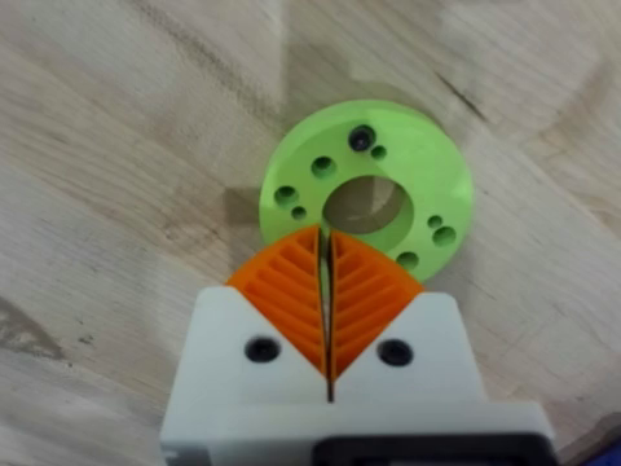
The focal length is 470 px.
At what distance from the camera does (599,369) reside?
26.9 centimetres

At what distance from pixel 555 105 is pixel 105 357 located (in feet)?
0.819

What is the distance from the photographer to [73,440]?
28.9 cm

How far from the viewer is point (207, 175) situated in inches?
8.03

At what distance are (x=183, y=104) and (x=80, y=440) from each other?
0.728ft

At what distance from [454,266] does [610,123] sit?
9.0 centimetres

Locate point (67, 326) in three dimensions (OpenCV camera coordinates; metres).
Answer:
(-0.124, 0.048, 0.244)

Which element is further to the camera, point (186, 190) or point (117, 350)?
point (117, 350)

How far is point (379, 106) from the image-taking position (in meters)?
0.196

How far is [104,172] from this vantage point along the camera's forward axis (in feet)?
0.664

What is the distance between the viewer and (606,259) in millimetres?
231

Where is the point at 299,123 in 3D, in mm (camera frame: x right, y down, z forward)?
(-4, -45, 192)

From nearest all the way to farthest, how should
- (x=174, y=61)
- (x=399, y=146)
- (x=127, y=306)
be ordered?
(x=174, y=61)
(x=399, y=146)
(x=127, y=306)

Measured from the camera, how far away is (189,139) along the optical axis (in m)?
0.196

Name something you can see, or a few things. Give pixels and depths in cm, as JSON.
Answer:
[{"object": "stiff green holder", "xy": [365, 196], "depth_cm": 21.2}]

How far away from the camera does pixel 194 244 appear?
0.725 feet

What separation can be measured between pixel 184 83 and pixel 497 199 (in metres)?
0.143

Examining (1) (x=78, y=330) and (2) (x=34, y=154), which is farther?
(1) (x=78, y=330)
